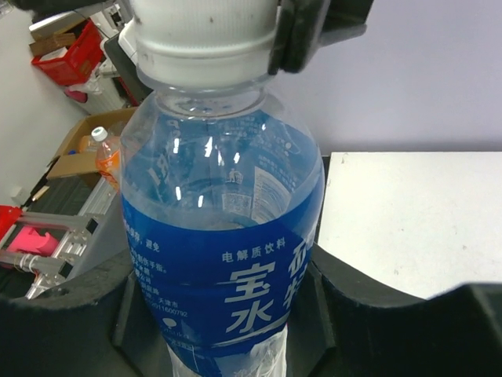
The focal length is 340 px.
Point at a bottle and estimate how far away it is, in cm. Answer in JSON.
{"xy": [223, 169], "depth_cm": 7.6}
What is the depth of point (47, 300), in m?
0.065
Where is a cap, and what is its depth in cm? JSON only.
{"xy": [202, 38], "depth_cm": 6.6}
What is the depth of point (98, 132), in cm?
75.2
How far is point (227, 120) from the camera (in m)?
0.077
